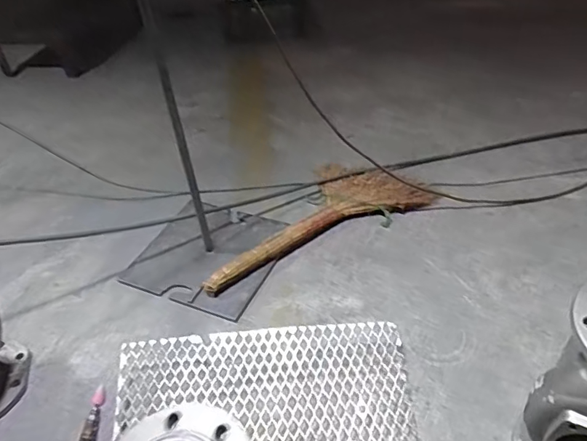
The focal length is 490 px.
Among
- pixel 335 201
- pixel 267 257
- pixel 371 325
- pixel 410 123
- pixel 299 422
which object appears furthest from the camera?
pixel 410 123

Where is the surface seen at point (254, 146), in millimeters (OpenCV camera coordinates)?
(-125, -237, 1573)

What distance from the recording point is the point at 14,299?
1.22m

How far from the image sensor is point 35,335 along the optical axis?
43.28 inches

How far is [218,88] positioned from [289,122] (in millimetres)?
335

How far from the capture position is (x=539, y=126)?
1.64 meters

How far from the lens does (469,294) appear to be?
1113mm

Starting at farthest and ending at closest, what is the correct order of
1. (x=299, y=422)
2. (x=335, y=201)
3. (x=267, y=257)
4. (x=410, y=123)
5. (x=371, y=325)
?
(x=410, y=123) → (x=335, y=201) → (x=267, y=257) → (x=371, y=325) → (x=299, y=422)

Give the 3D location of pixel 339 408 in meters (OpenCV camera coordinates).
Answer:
(0.086, 0.347, 0.906)

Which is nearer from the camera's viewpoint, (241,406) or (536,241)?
(241,406)

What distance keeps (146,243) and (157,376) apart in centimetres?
41.3

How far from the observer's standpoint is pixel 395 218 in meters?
1.31

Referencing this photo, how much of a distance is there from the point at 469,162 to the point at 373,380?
80.6 cm

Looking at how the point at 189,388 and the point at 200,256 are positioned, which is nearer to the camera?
the point at 189,388

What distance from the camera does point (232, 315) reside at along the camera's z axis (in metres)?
1.11

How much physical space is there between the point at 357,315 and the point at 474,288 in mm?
277

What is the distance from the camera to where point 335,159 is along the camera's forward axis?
1.68m

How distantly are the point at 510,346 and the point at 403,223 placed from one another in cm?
41.3

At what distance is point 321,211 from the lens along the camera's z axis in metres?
1.29

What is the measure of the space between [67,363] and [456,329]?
2.760ft

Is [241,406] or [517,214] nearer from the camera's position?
[241,406]

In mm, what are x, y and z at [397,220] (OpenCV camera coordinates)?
(276, -1, 1306)

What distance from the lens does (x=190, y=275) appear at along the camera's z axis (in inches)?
50.00
